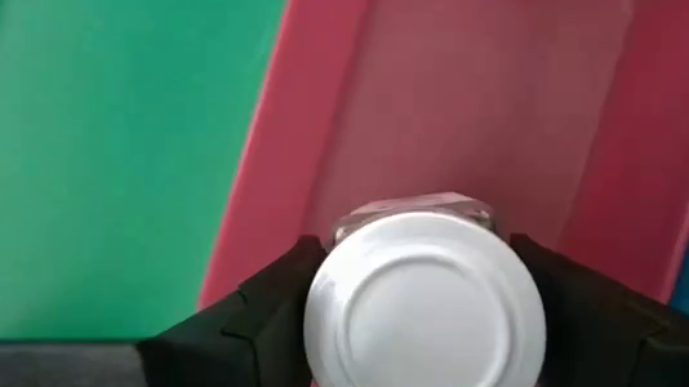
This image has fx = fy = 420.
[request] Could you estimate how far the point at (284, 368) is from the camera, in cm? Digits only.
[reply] 7
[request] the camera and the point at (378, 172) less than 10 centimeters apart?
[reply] no
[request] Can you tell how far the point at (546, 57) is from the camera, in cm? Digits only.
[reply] 16
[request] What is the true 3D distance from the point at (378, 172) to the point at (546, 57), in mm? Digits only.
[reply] 84
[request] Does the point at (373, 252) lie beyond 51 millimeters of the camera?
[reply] yes
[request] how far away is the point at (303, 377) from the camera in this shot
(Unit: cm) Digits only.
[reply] 8
